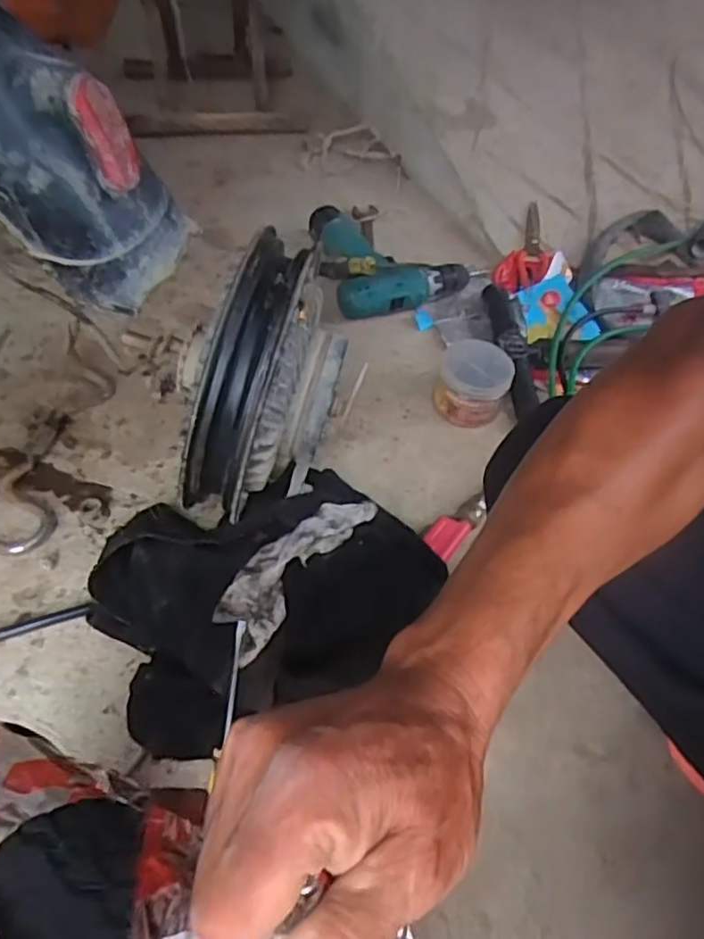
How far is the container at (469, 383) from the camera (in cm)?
79.5
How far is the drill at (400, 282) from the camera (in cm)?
92.1
